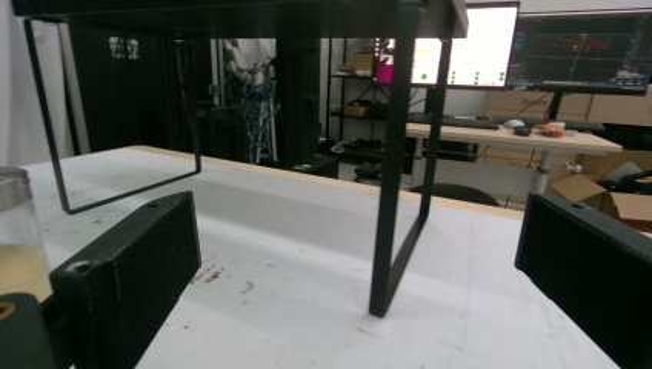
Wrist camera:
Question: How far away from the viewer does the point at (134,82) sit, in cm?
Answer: 195.0 cm, roughly.

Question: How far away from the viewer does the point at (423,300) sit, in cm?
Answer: Its depth is about 25.3 cm.

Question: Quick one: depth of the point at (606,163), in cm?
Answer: Maybe 194.2 cm.

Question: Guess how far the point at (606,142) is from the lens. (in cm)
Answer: That's 118.8 cm.

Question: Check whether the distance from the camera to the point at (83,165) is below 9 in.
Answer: no

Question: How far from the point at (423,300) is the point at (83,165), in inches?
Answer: It comes to 22.6 in.

